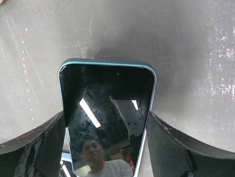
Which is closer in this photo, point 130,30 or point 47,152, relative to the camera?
point 47,152

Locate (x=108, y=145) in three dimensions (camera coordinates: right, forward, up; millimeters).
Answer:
(-9, 158, -55)

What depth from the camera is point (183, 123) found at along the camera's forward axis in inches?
6.07

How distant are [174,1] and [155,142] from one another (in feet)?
0.334

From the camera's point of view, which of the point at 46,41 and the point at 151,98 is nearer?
the point at 151,98

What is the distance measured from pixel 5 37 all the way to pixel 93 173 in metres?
0.185

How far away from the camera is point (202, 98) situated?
0.140 metres

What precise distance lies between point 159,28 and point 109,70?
0.052 meters

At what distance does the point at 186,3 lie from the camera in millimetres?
120

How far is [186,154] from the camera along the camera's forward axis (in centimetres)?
7.2

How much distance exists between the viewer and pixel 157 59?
141mm

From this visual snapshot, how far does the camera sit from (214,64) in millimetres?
128

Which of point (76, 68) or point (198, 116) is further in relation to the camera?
point (198, 116)

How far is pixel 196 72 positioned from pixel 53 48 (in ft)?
0.454

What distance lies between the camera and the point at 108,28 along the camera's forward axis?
0.145 m

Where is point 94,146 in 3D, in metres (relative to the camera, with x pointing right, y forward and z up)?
(-0.022, 0.160, -0.056)

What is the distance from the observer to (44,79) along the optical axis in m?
0.193
